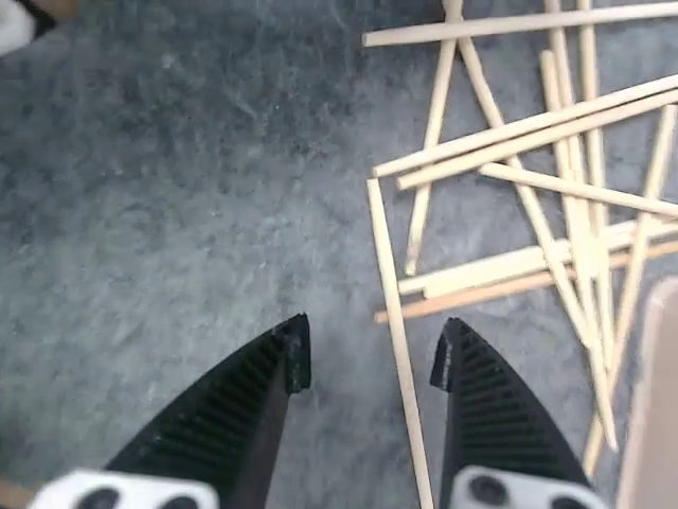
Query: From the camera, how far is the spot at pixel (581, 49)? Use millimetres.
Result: 217
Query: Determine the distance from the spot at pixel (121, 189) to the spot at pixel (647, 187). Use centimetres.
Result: 23.5
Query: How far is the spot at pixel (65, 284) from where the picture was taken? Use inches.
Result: 6.3
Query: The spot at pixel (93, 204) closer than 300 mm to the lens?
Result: Yes
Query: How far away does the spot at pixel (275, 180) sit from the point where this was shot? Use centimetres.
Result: 17.9
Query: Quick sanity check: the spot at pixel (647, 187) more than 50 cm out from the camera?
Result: No
